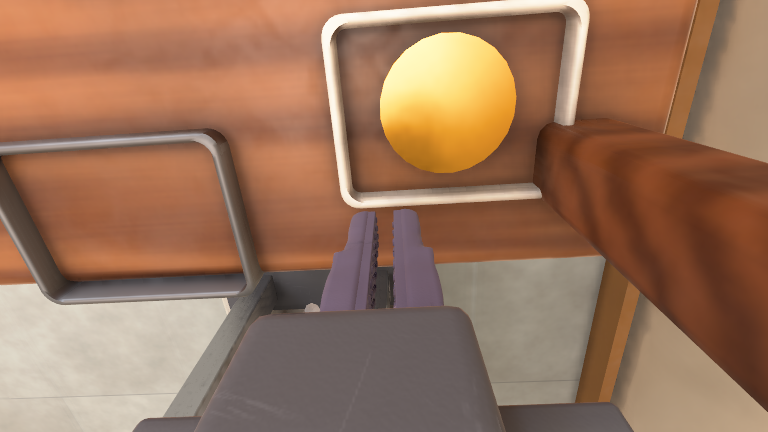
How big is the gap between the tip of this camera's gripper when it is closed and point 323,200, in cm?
8.5

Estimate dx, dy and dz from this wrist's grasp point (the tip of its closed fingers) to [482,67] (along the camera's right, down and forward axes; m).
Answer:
(0.049, -0.080, 0.011)

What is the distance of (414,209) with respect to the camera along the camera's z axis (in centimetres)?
24.3

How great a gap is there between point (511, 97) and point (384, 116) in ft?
0.22

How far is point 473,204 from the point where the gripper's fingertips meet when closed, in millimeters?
94

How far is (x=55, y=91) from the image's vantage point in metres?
0.21

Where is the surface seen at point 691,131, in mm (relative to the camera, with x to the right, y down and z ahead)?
(764, -210, 879)

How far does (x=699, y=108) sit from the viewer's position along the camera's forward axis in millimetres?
852

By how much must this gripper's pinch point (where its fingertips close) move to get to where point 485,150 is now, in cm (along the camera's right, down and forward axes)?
(5.6, -4.1, 2.8)

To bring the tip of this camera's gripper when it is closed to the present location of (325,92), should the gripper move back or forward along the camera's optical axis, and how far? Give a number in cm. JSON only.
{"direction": "forward", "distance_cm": 4.4}

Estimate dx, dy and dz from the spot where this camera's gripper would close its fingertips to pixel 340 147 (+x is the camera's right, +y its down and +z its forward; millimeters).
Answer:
(-27, -46, 42)

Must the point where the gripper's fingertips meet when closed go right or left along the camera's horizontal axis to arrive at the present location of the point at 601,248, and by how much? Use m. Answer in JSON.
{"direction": "right", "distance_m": 0.096}

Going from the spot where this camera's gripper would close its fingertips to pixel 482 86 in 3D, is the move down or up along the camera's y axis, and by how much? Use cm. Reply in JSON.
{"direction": "up", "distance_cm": 7.2}

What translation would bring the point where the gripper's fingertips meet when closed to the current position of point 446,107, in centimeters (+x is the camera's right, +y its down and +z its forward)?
(3.2, -6.3, 1.9)

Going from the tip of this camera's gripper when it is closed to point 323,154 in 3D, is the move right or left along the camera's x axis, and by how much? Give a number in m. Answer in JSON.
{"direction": "left", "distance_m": 0.040}

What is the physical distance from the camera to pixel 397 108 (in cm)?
18.9

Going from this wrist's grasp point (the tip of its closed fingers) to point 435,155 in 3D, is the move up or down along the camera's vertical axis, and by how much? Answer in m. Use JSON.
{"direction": "up", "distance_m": 0.039}

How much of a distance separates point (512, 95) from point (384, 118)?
68 mm

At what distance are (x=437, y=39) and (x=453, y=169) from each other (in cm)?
6.8

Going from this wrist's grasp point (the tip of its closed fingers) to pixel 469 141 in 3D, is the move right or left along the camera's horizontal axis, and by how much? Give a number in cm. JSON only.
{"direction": "right", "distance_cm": 4.6}
